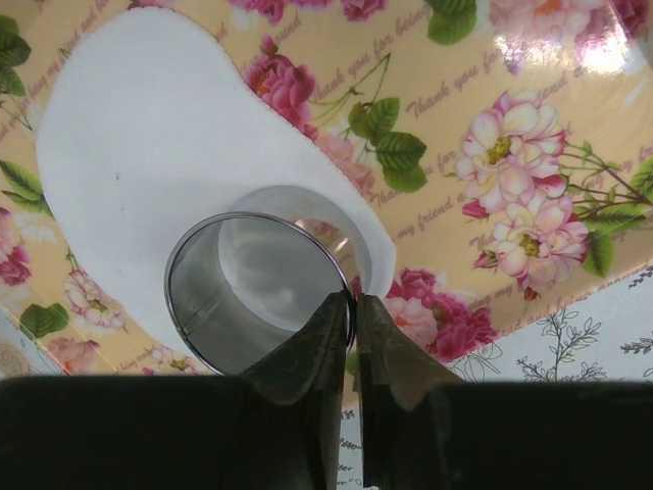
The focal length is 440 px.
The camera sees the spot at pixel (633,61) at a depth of 127 millimeters.
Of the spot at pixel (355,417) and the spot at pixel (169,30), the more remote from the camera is the spot at pixel (355,417).
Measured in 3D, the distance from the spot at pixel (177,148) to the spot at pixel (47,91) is 66 millimeters.
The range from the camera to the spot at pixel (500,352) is 182 millimeters.
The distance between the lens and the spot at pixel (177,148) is 174 millimeters.
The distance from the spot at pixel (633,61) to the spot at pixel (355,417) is 186 millimeters.
